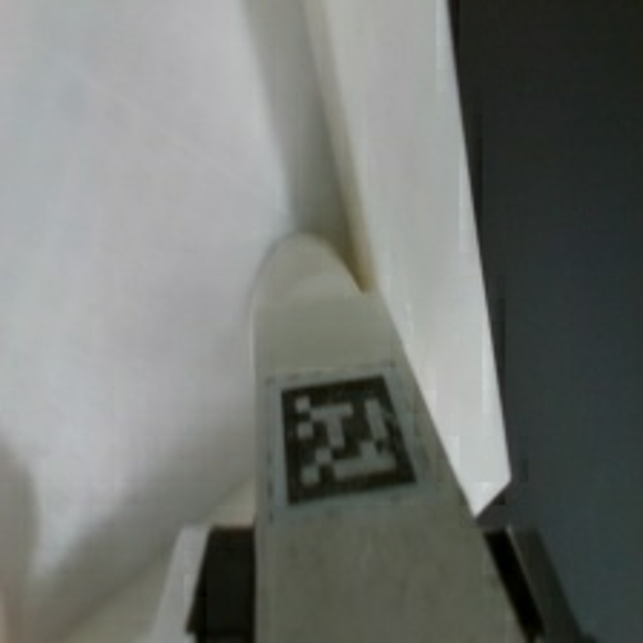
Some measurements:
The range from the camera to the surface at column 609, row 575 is 0.194 metres.
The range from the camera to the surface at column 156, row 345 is 0.129 metres.
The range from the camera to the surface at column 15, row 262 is 0.117 metres.
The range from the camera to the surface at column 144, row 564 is 0.141 metres.
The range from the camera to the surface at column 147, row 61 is 0.115 metres.
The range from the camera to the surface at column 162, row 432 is 0.134 metres.
